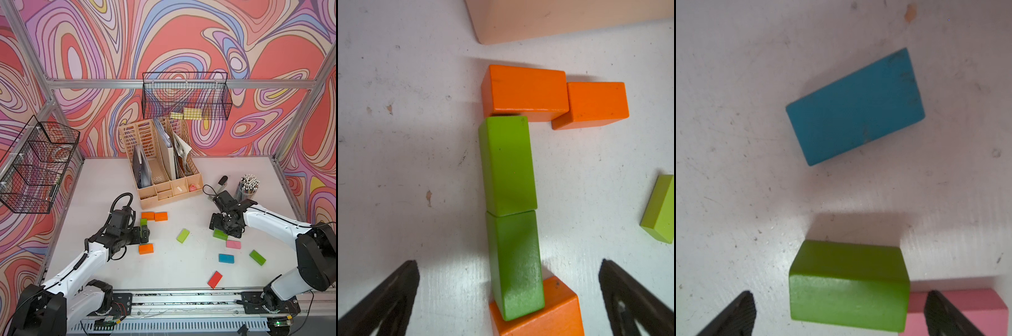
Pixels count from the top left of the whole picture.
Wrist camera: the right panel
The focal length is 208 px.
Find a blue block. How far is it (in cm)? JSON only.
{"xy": [856, 106], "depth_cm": 9.7}
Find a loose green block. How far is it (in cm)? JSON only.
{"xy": [848, 288], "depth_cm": 10.7}
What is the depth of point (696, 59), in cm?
11.0
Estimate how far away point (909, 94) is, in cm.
9.2
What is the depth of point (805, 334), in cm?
15.3
